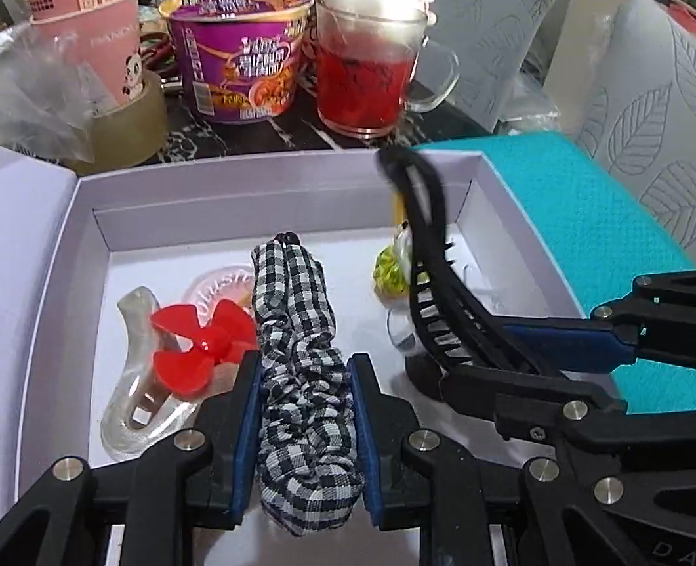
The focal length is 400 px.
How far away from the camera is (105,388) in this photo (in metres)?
0.158

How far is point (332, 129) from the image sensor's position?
1.055ft

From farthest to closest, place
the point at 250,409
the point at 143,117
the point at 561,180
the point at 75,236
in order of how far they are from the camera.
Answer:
the point at 561,180
the point at 143,117
the point at 75,236
the point at 250,409

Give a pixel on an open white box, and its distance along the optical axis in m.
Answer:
(88, 235), 0.170 m

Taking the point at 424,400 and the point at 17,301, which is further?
the point at 424,400

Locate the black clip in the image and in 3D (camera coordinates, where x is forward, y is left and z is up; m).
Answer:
(429, 261), at (0.125, -0.026, 0.006)

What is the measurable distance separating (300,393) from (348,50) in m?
0.252

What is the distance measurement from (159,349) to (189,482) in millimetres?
82

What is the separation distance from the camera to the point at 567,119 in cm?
136.7

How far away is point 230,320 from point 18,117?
15.7 cm

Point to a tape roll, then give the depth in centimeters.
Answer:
[134,123], 25.4 centimeters

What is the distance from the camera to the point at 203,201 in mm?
193

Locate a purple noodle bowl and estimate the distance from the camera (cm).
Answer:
(239, 51), 25.8 cm

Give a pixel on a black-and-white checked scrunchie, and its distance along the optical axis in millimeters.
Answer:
[301,340], 114 millimeters

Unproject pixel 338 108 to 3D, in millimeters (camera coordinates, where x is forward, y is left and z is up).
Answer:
(302, 6, 140)

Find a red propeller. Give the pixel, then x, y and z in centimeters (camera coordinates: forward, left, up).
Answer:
(199,347), at (14.4, 5.5, -2.5)

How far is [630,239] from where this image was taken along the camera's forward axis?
0.880 ft

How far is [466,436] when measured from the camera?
172mm

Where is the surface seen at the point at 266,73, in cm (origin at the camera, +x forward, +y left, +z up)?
(28.5, 6.2, 16.7)

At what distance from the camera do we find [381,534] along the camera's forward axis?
0.143 metres

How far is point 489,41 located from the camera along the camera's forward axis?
0.510m

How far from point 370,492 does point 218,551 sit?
0.098 m
